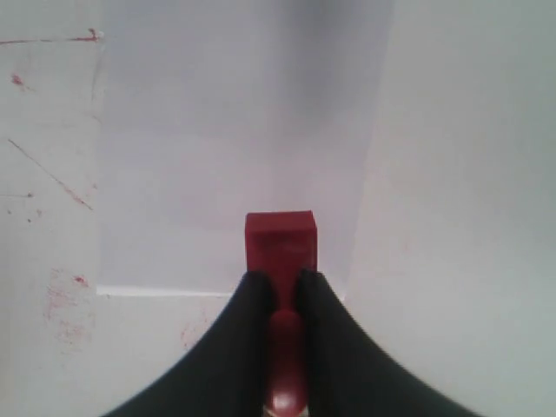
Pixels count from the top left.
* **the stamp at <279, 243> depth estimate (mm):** 114
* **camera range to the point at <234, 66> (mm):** 154
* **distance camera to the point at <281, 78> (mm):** 157
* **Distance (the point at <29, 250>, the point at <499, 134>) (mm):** 191
